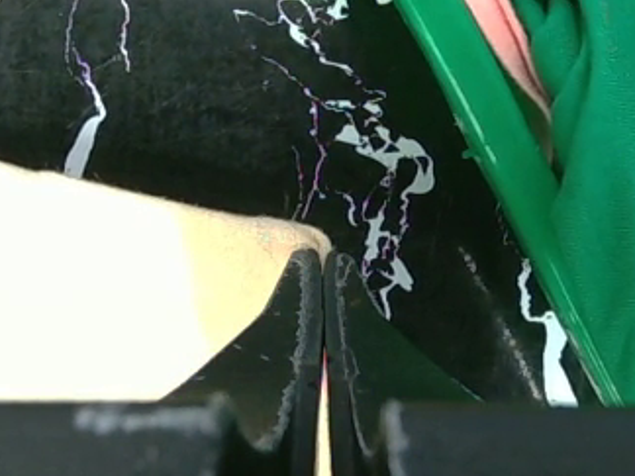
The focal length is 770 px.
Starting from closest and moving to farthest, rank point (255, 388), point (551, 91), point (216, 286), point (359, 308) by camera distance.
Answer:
point (255, 388) → point (359, 308) → point (551, 91) → point (216, 286)

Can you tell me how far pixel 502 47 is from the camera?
16.1 centimetres

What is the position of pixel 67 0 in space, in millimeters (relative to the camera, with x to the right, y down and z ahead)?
(-75, -71, 225)

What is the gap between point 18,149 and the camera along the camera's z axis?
0.745 feet

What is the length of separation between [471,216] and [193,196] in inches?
3.20

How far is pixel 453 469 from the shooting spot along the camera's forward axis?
0.034 metres

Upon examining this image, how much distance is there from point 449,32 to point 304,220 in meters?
0.083

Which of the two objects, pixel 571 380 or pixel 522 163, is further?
pixel 571 380

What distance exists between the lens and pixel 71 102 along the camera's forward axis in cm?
22.6

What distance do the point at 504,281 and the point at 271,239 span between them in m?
0.080

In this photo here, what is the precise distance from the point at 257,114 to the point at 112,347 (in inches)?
3.06

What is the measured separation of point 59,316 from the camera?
0.630ft

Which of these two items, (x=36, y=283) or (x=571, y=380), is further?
(x=571, y=380)

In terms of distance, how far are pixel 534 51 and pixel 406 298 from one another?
0.089 m

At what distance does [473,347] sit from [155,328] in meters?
0.092

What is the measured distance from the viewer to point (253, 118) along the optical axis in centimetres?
22.4

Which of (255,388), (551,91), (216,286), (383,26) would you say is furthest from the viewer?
(383,26)

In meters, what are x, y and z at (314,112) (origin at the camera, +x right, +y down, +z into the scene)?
(-0.001, -0.037, 0.223)

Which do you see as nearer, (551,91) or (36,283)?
(551,91)

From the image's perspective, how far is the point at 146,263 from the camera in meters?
0.183

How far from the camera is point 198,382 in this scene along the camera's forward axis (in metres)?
0.089

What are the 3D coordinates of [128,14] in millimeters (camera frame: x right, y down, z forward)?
(-56, -66, 224)

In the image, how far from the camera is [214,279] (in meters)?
0.182
